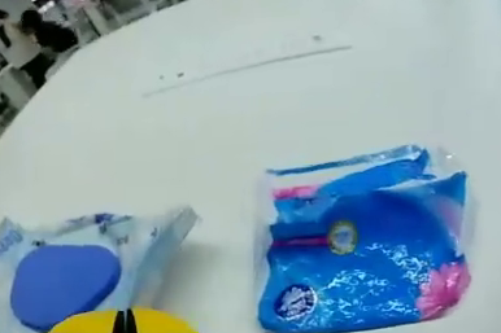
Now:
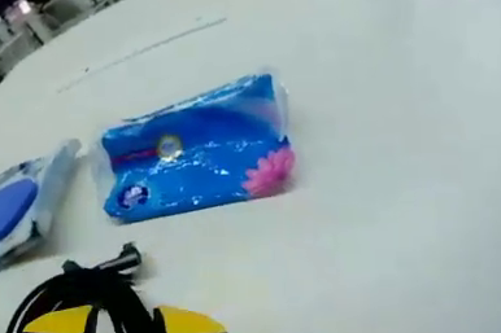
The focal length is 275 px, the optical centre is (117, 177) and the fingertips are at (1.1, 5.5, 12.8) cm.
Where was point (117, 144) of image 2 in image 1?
[284, 225]
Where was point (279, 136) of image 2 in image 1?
[456, 249]
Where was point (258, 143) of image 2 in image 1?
[433, 249]
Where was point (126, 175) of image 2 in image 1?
[286, 268]
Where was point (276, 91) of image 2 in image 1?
[466, 194]
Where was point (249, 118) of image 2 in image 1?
[430, 218]
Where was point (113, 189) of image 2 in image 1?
[268, 287]
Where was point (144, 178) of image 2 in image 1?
[309, 275]
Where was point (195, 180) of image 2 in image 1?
[368, 289]
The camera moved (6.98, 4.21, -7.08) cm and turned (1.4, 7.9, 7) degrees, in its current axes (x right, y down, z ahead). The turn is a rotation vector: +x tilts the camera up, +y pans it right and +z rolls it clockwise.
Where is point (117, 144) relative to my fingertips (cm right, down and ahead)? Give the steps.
Match in image 1: (284, 225)
Lens distortion: too large to triangulate
Estimated depth ≈ 19.7 cm
Right of the camera = (x − centre x) × depth ÷ focal length = (117 − 117) × 19.7 ÷ 275 = 0.0 cm
Down from the camera = (y − centre y) × depth ÷ focal length = (144 − 177) × 19.7 ÷ 275 = -2.4 cm
Offset = (right, down, depth) − fingertips = (0.0, -2.4, 19.7) − (1.1, 5.5, 12.8) = (-1.1, -7.9, 6.9) cm
Would the fingertips close on that exact spot? no
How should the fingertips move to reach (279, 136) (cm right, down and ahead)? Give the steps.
Match in image 1: (456, 249)
Lens distortion: too large to triangulate
Estimated depth ≈ 14.5 cm
Right of the camera ≈ 9.8 cm
Down from the camera ≈ -2.5 cm
Offset = (right, down, depth) − fingertips = (9.8, -2.5, 14.5) − (1.1, 5.5, 12.8) = (8.7, -8.0, 1.7) cm
Would the fingertips close on that exact spot? no
